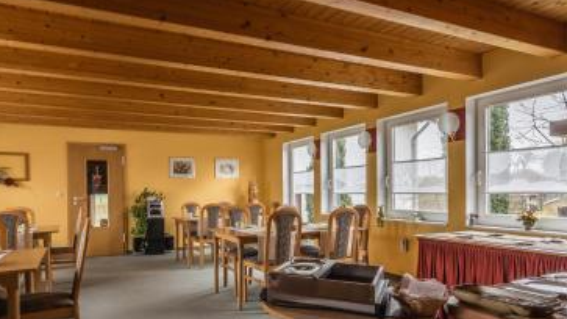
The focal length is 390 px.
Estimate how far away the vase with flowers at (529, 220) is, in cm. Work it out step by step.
Endpoints: (528, 207), (528, 230)
Physical span: about 19.7 cm
Span in pixels = 230 - 207 = 23 px
Depth = focal length * physical span / span in pixels = 390 * 19.7 / 23 = 334.0 cm
